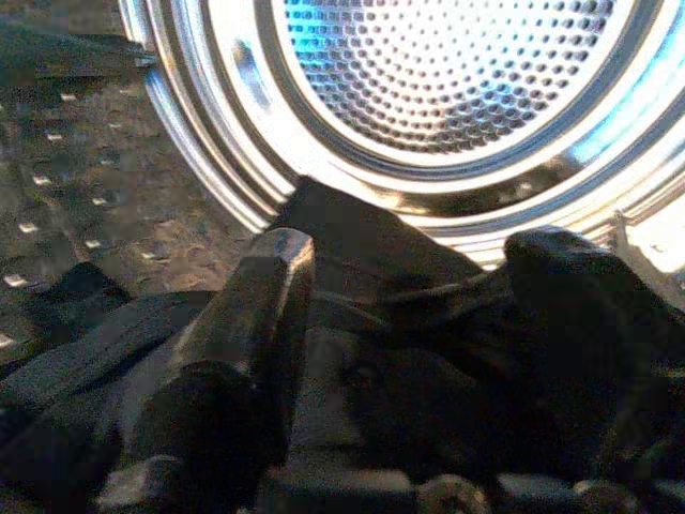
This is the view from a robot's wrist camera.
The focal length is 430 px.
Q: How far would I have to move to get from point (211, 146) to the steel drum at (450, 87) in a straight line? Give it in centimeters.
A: 26.0 centimeters
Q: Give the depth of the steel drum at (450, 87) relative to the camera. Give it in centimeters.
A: 45.2 centimeters
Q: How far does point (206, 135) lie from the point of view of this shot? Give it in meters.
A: 0.463 meters
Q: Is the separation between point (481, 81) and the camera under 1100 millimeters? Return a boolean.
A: true
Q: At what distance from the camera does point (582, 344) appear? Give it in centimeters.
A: 7.4 centimeters
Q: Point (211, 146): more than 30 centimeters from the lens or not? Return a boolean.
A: true
